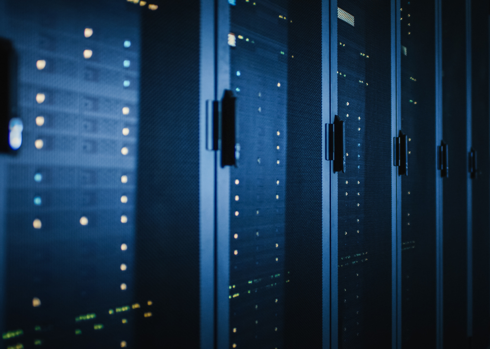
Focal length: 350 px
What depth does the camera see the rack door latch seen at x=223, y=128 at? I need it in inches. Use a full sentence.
From where the picture was taken, the rack door latch seen at x=223, y=128 is about 32.2 inches away.
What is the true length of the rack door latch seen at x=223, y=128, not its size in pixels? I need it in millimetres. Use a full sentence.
At full length, the rack door latch seen at x=223, y=128 measures close to 175 millimetres.
